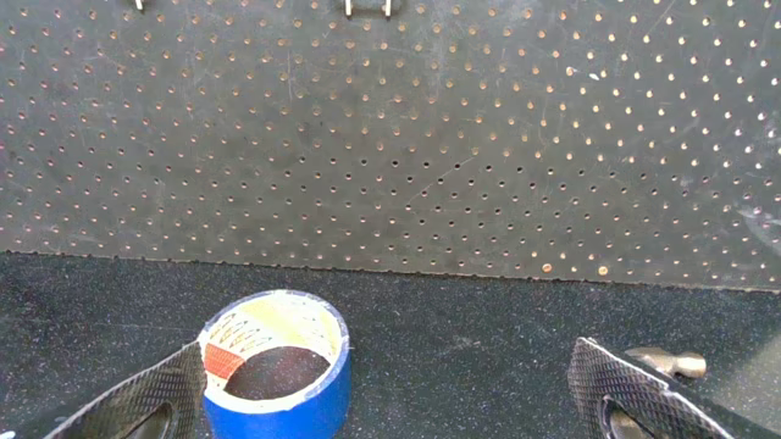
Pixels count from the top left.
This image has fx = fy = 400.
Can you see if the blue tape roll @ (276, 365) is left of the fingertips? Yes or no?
Yes
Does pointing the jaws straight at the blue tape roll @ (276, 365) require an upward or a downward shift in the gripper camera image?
Down
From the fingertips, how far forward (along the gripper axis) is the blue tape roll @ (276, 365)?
4.9 in
